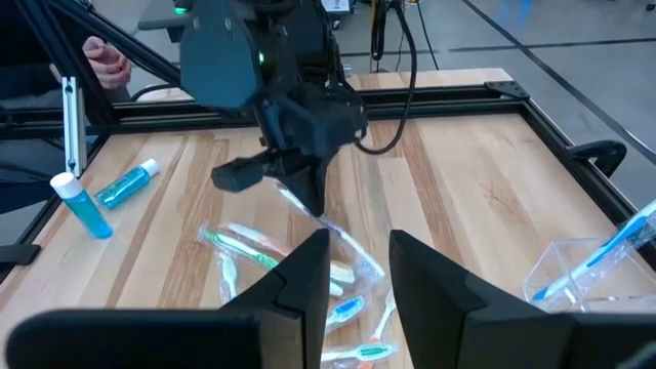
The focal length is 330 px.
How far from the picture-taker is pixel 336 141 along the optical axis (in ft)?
0.95

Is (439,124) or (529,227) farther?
(439,124)

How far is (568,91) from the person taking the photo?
2260mm

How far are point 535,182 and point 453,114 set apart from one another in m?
0.19

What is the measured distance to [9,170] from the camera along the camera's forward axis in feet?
2.87

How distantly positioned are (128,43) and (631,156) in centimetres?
232.6

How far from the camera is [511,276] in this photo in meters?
0.36

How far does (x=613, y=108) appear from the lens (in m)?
2.10

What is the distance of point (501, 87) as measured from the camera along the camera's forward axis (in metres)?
0.61

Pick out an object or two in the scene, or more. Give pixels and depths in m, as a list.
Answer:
- station (588, 272): 0.297 m

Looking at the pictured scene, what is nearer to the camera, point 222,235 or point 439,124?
point 222,235

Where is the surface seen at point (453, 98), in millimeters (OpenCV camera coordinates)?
(232, -159, 611)

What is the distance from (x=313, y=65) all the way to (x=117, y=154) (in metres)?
0.35

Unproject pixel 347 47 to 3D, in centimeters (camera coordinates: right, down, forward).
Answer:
(16.5, -115.3, 277.8)

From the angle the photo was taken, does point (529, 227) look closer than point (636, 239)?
No

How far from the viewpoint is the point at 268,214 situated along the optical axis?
1.420ft

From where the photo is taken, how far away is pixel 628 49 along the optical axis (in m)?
2.69

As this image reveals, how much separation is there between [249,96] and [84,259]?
12.25 inches
